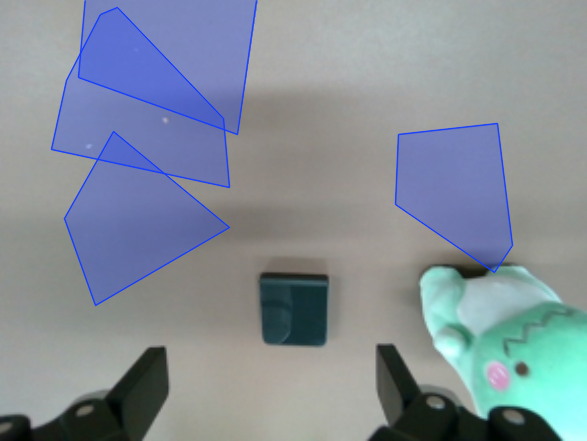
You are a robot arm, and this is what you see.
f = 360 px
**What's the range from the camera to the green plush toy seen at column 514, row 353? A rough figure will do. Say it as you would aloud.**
twenty-two centimetres

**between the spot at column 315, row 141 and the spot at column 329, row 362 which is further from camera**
the spot at column 329, row 362

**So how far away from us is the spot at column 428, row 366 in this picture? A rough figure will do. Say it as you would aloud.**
forty-one centimetres

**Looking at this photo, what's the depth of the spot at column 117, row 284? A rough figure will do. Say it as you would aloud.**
forty centimetres

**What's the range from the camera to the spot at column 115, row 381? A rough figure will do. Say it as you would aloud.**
forty-six centimetres

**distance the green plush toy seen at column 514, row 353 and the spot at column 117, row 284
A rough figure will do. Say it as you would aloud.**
thirty-nine centimetres

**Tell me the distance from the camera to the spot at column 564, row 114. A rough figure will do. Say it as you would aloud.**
twenty-nine centimetres

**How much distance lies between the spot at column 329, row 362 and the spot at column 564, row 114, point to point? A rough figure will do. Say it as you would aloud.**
thirty-four centimetres

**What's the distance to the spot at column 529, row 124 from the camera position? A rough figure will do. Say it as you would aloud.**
thirty centimetres

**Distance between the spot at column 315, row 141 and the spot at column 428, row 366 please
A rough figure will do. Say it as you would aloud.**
twenty-nine centimetres

